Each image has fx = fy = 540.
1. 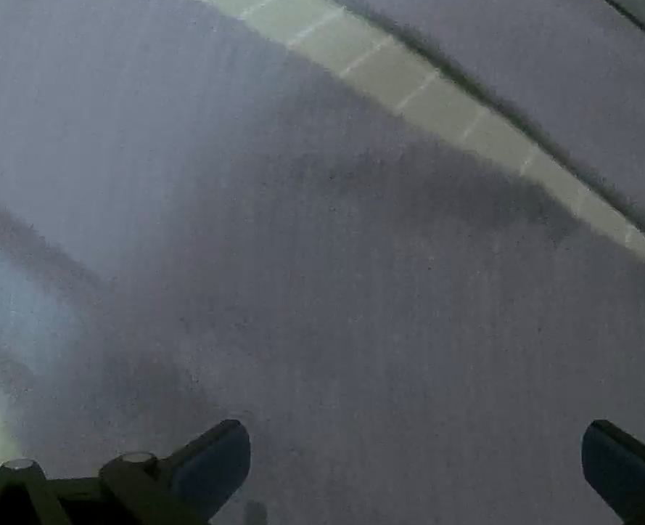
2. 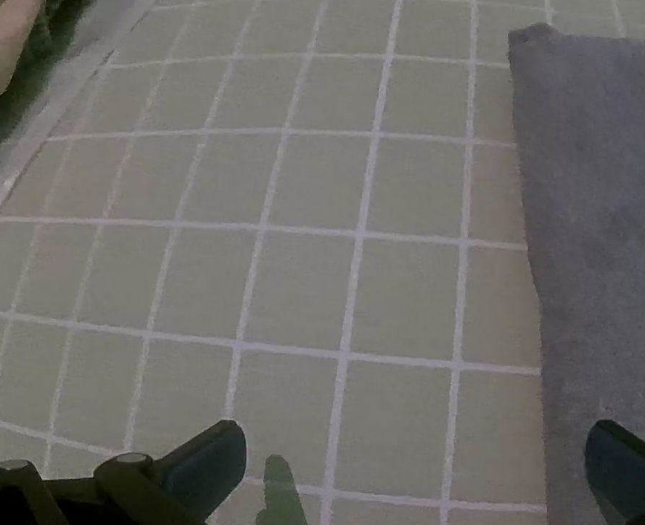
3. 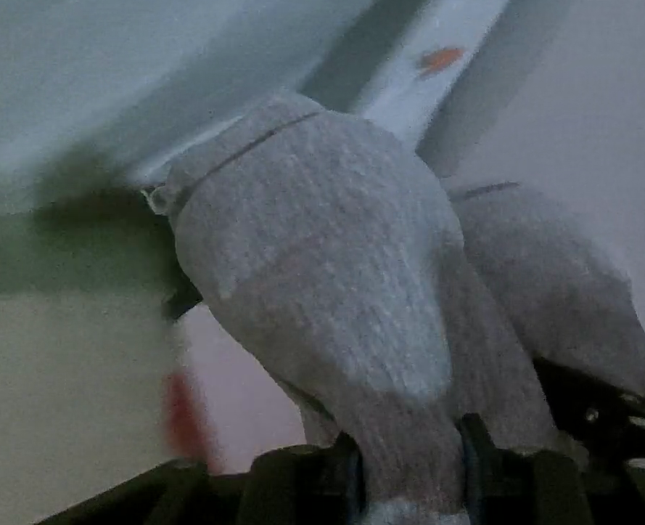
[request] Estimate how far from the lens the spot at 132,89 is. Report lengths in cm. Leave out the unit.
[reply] 48.0
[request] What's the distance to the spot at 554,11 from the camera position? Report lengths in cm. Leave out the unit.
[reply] 47.1
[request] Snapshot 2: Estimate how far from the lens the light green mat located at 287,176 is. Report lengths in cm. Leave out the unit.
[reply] 21.9
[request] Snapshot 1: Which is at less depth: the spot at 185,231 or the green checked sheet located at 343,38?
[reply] spot at 185,231
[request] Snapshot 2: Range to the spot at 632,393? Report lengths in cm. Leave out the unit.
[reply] 16.1
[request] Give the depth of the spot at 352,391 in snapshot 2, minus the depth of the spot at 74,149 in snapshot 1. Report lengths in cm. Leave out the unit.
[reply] -6.1
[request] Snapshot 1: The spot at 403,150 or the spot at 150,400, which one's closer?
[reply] spot at 150,400
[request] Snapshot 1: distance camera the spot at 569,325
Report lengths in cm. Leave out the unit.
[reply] 24.9
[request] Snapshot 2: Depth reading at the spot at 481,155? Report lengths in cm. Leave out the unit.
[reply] 21.0
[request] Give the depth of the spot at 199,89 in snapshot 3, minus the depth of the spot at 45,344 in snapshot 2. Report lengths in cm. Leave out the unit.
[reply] 31.5
